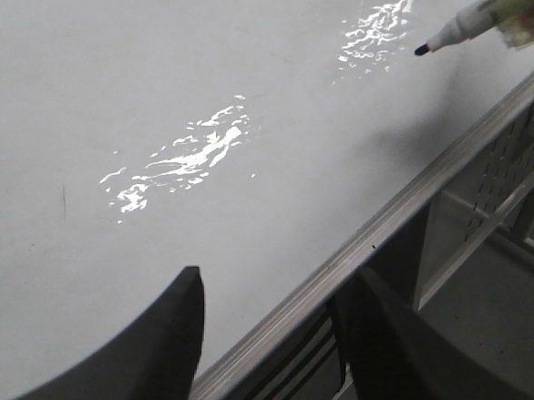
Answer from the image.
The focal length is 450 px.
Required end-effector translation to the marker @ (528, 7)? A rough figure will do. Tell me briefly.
That's 12 cm to the right, 7 cm up and 13 cm forward.
